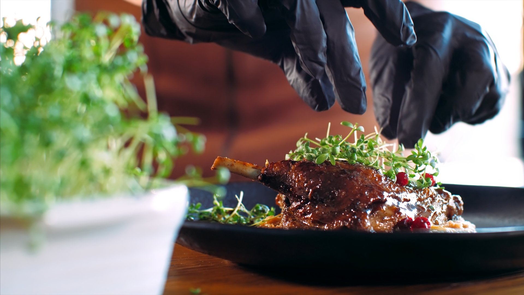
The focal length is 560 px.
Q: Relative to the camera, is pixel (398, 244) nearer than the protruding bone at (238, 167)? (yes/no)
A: yes
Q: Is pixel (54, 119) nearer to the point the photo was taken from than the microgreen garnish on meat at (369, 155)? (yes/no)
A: yes
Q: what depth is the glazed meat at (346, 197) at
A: 35.2 centimetres
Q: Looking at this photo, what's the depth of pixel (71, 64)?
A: 21.6 centimetres
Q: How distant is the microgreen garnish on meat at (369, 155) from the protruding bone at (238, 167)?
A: 9.3 centimetres
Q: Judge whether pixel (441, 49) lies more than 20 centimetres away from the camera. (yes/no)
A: yes
